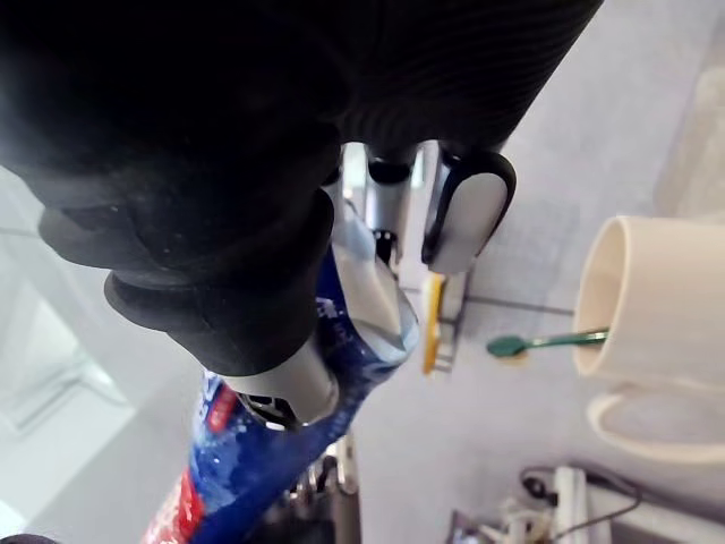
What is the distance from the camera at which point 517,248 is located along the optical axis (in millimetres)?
531

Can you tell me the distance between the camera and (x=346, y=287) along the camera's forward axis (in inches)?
3.94

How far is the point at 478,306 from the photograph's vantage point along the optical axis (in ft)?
2.049

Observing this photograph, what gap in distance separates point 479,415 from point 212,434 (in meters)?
0.828

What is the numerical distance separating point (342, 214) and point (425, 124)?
0.043 m

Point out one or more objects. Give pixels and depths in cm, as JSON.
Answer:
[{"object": "green toothbrush", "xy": [543, 341], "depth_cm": 20.5}]

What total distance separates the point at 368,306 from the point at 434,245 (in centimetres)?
3.2

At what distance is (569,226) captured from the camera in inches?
19.04

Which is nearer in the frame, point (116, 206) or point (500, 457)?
point (116, 206)

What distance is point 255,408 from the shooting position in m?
0.081

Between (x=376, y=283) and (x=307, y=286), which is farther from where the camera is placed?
(x=376, y=283)

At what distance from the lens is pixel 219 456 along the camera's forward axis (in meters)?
0.108

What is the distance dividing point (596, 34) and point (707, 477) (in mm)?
843

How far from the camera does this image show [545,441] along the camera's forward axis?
0.780 metres

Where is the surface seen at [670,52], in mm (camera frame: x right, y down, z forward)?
(321, -236, 339)

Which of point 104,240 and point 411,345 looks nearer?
point 104,240

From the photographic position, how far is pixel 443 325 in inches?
24.43

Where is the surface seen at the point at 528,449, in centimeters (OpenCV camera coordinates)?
(41.8, 39.7, 82.1)
